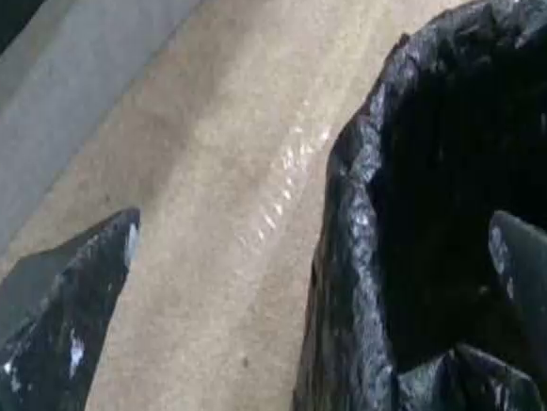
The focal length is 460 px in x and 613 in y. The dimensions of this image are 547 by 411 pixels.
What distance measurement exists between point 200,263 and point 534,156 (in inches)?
12.17

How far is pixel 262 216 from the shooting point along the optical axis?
0.490 meters

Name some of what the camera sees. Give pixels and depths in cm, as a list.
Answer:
- trash bin (523, 167): 28.4 cm

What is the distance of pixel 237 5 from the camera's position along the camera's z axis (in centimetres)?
61.0

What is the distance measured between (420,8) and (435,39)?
43.3 cm

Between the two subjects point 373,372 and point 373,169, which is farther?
point 373,169

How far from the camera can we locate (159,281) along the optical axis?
461mm

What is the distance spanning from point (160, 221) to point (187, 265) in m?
0.049

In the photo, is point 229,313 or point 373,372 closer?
point 373,372

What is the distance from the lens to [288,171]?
513 mm

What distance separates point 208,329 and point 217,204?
0.105 metres

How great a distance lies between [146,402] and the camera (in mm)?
415

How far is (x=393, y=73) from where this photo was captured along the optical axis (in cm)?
21.1

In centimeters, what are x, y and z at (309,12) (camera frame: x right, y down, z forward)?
(4.7, -18.9, 60.8)

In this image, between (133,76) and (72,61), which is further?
(133,76)

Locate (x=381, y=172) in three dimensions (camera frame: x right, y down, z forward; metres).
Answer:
(0.046, -0.010, 0.196)

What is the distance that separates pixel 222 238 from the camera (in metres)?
0.479

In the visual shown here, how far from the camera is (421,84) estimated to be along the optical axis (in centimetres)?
22.1
